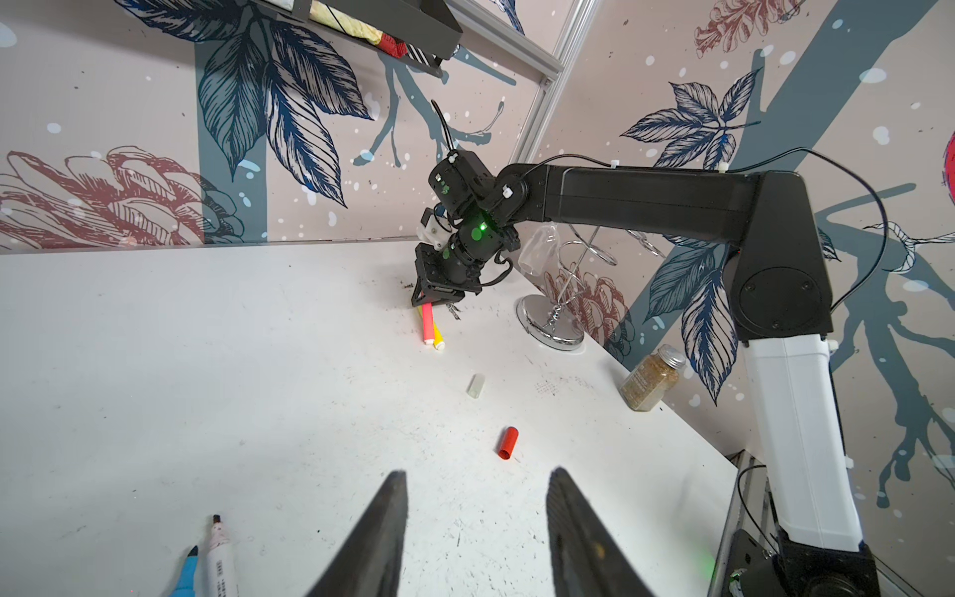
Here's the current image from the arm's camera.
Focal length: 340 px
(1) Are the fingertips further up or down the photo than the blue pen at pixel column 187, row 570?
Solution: The fingertips are further up in the photo.
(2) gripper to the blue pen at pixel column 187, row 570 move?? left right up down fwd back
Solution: Shift 20.1 centimetres left, 18.1 centimetres down and 6.4 centimetres forward.
